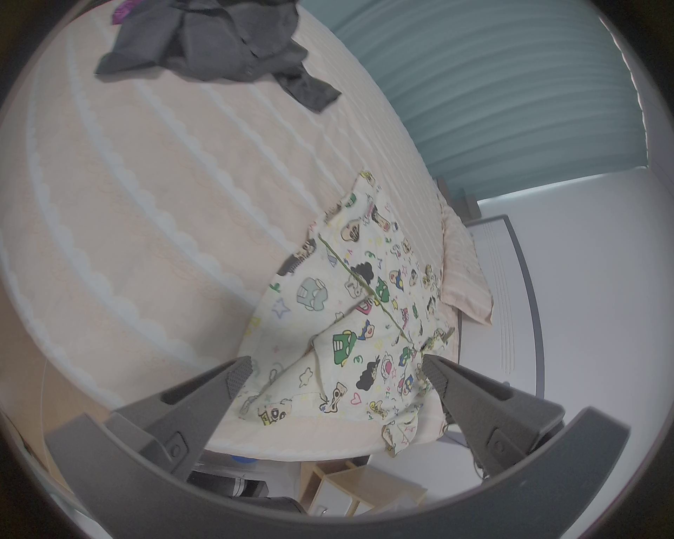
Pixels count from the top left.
How far does the camera sit from the spot at pixel column 295, row 181? Answer in centimetres. Format: JSON
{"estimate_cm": 23.1}
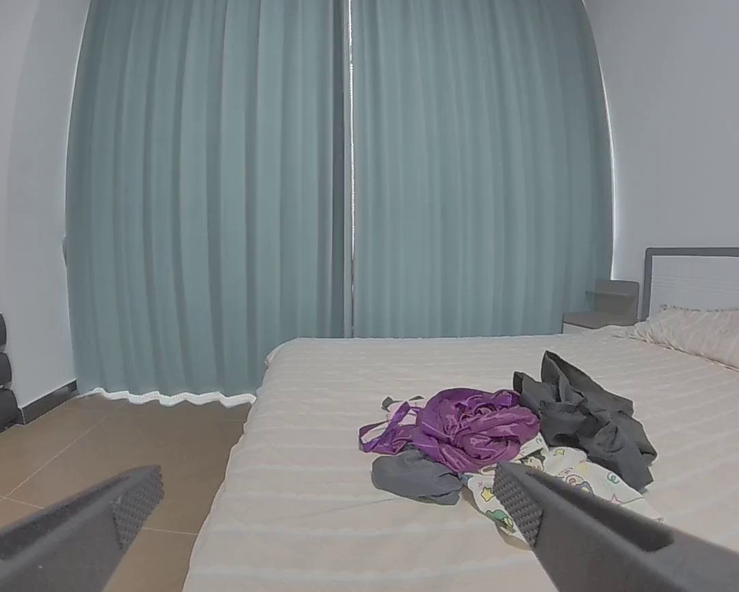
How far does the camera sit from the spot at pixel column 276, row 327? Answer in centimetres. Format: JSON
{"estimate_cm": 178.1}
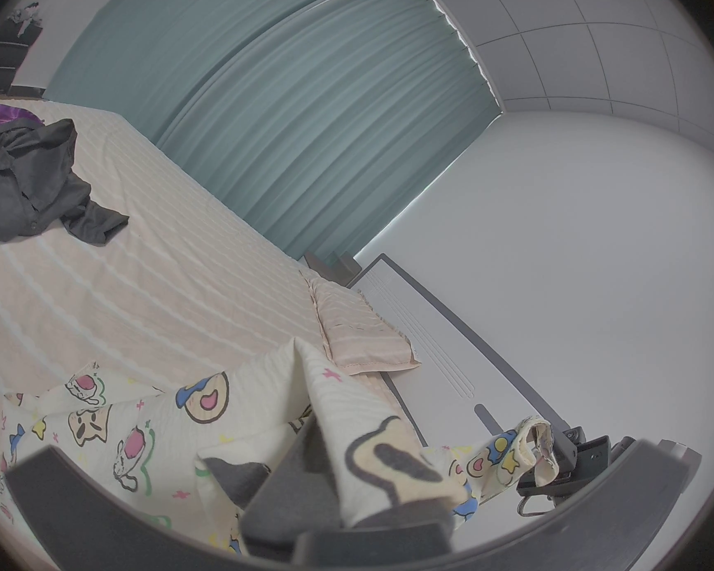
How far does the camera sit from the spot at pixel column 163, row 190? Answer in centimetres. Format: JSON
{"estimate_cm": 57.8}
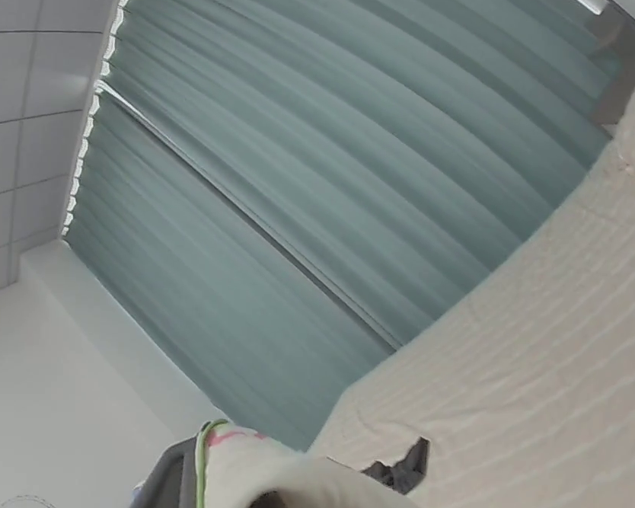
How far does the camera sit from the spot at pixel column 45, row 206? Answer in centimetres. Format: JSON
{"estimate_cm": 266.2}
